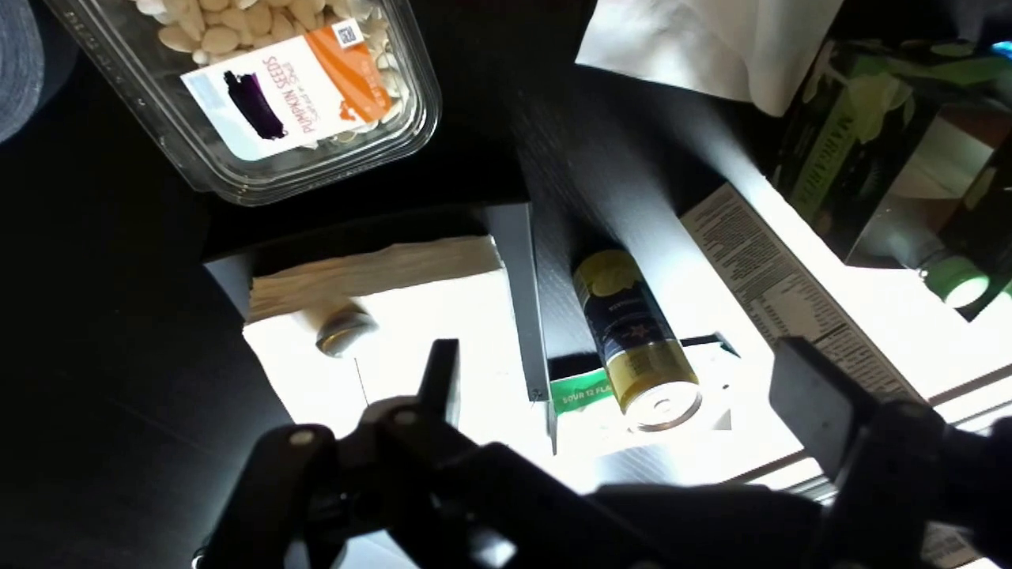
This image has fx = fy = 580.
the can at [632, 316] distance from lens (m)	0.411
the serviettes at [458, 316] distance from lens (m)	0.371
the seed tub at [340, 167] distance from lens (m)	0.318
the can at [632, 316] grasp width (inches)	2.1
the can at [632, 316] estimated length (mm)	146
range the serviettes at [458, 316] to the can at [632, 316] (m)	0.126
